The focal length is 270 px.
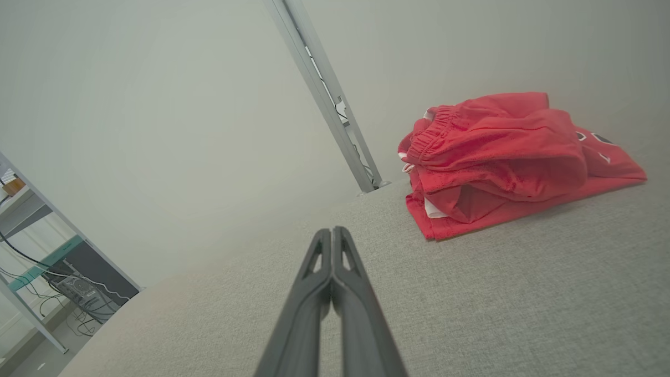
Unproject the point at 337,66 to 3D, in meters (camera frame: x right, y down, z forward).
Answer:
(0.006, -0.296, 0.689)

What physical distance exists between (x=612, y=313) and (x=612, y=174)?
145mm

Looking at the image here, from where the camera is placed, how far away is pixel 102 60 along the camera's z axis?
2.309ft

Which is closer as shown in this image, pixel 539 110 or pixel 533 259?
pixel 533 259

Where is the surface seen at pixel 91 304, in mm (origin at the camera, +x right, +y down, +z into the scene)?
(-1322, 624, 1364)

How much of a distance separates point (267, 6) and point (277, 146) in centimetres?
32.2

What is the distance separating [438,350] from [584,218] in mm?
168

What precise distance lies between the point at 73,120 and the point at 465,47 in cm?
107.0

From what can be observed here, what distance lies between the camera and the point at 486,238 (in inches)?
10.04

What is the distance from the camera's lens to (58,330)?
5.428 ft

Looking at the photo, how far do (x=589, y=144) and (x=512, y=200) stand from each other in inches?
3.35

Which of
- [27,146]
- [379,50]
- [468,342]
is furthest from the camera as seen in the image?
[27,146]

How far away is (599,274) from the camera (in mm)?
183

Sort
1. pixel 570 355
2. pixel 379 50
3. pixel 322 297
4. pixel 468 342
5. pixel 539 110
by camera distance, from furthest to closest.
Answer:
pixel 379 50 > pixel 539 110 > pixel 468 342 > pixel 570 355 > pixel 322 297

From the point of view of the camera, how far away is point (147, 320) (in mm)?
446

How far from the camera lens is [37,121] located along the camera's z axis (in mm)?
771

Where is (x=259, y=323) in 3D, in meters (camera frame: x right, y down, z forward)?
(-0.087, 0.154, 0.296)

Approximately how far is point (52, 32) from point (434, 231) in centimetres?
102.1

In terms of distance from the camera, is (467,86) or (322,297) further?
(467,86)

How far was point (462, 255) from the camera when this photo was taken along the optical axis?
0.249 meters

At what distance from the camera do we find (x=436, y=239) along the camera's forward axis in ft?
0.910

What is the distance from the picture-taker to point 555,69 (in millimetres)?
653
